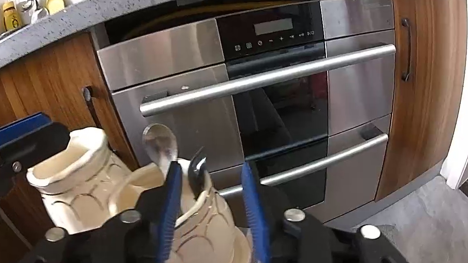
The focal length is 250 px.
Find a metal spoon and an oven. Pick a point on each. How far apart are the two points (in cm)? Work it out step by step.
Metal spoon: at (159, 141), depth ~ 20.1 cm
Oven: at (277, 58), depth ~ 42.3 cm
Gap across the image ~ 19.6 cm
Depth gap = 42.3 - 20.1 = 22.2 cm
Total distance = sqrt(gap across the image**2 + depth gap**2) = sqrt(19.6**2 + 22.2**2) = 29.6 cm
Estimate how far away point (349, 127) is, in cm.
50.3
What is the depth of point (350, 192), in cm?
59.4
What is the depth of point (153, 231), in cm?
7.8
